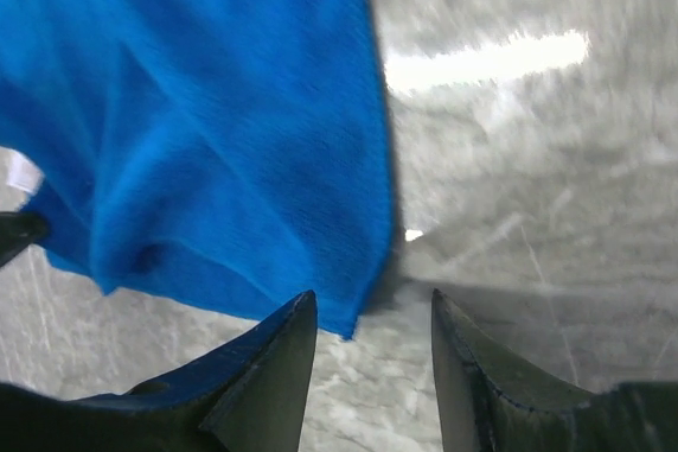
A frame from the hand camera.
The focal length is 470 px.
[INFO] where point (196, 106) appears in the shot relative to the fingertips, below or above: above
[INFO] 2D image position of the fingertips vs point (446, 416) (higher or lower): higher
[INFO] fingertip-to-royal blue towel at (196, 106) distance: 0.091 m
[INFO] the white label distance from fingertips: 0.330 m
